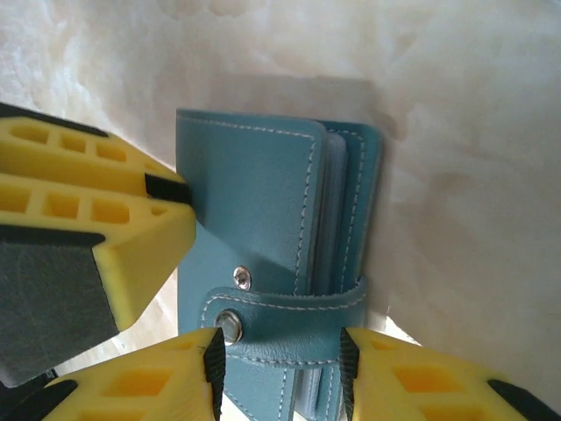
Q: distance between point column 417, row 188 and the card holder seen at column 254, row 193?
4.4 cm
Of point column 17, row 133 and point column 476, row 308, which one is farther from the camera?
point column 17, row 133
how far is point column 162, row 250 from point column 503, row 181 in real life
9.1 cm
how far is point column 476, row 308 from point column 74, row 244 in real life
9.8 cm
